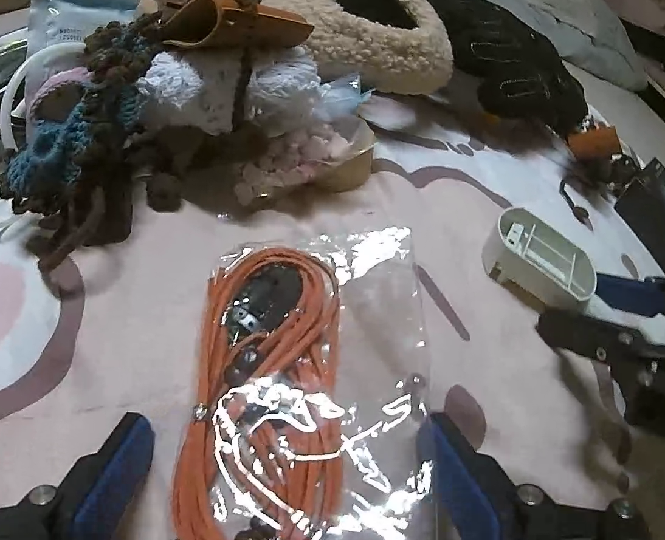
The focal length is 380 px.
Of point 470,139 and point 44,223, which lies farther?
point 470,139

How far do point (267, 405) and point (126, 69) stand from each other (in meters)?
0.136

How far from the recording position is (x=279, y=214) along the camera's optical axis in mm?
168

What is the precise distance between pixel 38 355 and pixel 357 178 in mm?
163

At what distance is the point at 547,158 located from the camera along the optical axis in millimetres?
276

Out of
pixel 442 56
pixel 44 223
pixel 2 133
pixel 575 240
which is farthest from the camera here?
pixel 575 240

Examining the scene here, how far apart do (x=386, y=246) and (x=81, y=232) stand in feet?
0.415

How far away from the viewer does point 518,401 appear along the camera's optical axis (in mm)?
134

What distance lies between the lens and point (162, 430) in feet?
0.329

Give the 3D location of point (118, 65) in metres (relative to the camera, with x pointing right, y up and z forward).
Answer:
(-0.081, 0.086, 0.116)

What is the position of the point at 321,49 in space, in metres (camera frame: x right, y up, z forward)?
(-0.002, 0.116, 0.172)

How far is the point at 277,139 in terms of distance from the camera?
0.498 feet

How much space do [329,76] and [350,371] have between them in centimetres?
15.0

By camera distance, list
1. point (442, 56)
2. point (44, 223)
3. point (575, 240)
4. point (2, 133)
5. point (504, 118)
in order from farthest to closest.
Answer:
point (504, 118)
point (575, 240)
point (442, 56)
point (44, 223)
point (2, 133)

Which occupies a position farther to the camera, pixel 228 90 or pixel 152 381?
pixel 228 90

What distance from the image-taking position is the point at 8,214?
0.132 m

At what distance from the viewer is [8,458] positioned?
0.253 ft

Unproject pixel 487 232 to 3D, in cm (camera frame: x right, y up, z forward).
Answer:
(8.6, 2.2, 19.4)

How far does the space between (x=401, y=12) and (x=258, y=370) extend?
9.11 inches

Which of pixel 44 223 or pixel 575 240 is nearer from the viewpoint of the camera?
pixel 44 223

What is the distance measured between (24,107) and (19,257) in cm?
6.9

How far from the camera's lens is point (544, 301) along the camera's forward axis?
0.167 m

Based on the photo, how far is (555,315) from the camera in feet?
0.500
